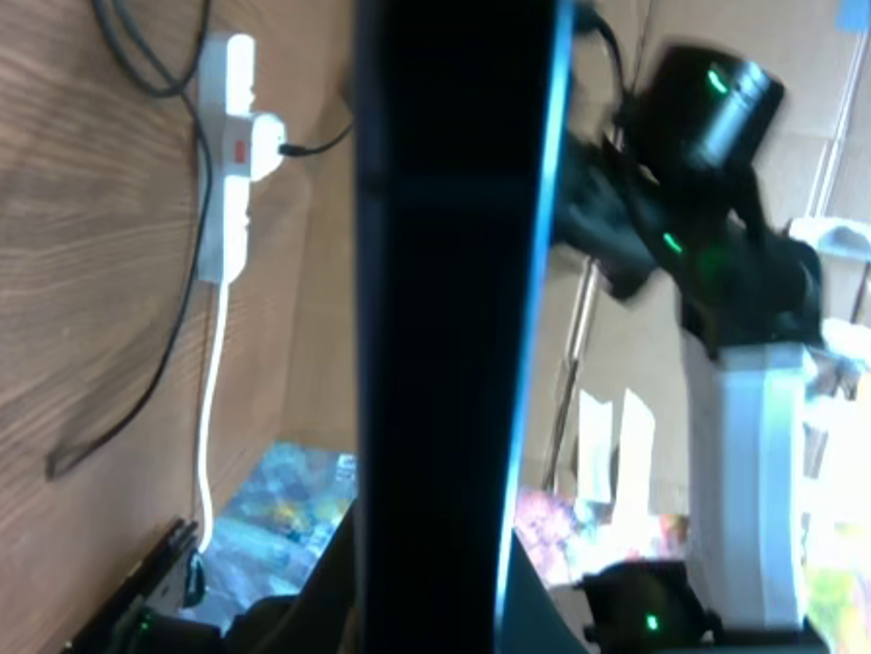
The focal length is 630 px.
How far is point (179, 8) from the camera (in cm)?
43.3
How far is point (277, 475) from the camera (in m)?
1.044
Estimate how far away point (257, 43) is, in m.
0.601
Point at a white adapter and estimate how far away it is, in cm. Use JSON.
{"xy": [245, 135], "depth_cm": 48.3}
